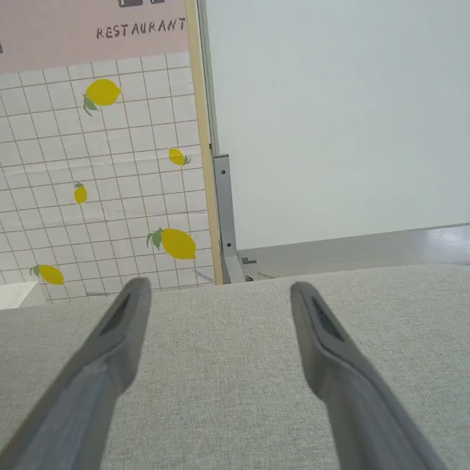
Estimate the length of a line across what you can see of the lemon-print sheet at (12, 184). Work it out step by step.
Real span ≈ 46.7 cm
Endpoints: (0, 75), (24, 281)
Apparent span = √((24 - 0)² + (281 - 75)²) = 207 px
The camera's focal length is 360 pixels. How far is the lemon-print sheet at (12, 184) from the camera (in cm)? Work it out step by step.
Depth = focal length · real span / apparent span = 360 · 46.7 / 207 = 81.2 cm
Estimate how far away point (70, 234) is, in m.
0.837
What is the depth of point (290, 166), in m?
0.957
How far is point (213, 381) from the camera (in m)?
0.251
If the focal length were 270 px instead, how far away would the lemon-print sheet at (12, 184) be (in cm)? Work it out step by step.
Depth = focal length · real span / apparent span = 270 · 46.7 / 207 = 60.9 cm
